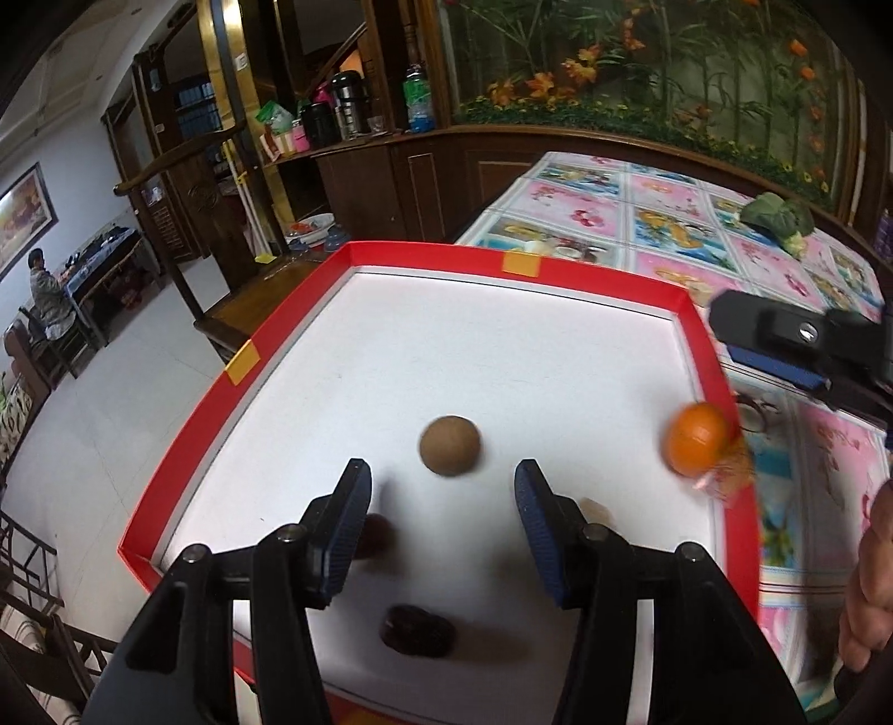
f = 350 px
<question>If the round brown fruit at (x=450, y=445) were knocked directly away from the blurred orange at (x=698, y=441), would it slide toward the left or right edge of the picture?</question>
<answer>left</answer>
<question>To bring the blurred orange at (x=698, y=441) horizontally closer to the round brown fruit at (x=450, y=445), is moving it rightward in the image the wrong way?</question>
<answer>yes</answer>
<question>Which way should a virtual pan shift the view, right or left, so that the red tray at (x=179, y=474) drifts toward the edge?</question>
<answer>right</answer>
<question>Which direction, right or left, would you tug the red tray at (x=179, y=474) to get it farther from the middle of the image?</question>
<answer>left</answer>
